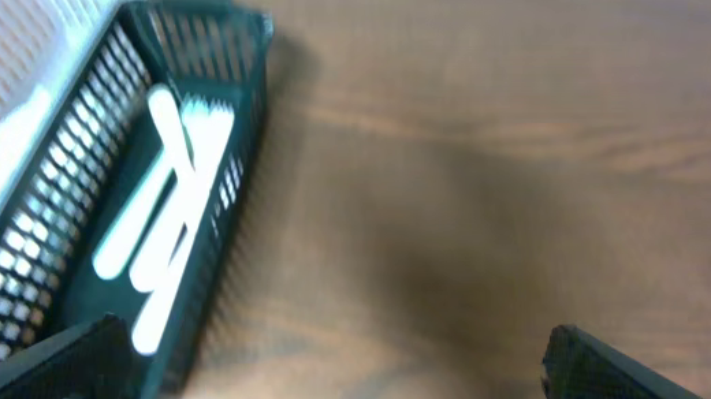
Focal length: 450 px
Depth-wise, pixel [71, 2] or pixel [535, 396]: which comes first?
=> Pixel [535, 396].
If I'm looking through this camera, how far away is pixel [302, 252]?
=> 13.3 in.
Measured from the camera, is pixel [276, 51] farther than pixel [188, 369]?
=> Yes.
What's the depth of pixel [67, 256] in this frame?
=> 12.3 in.
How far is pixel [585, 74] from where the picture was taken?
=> 16.9 in.
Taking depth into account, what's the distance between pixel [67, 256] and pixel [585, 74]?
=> 18.6 in.
